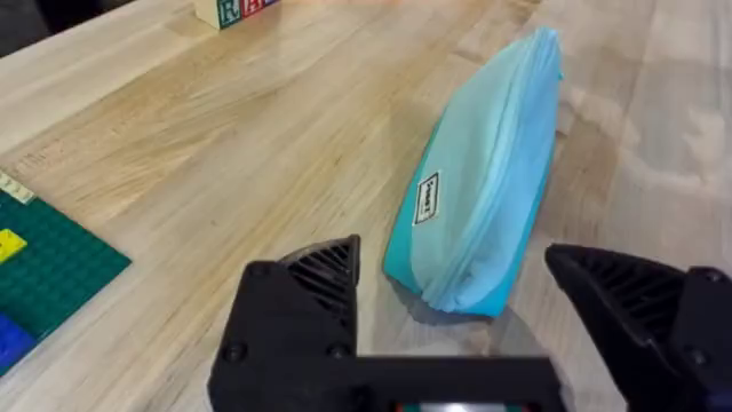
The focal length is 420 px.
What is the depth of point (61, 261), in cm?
23.0
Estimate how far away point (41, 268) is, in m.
0.225
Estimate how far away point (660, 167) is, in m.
0.364
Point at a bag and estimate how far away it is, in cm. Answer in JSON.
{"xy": [486, 182], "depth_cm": 20.4}
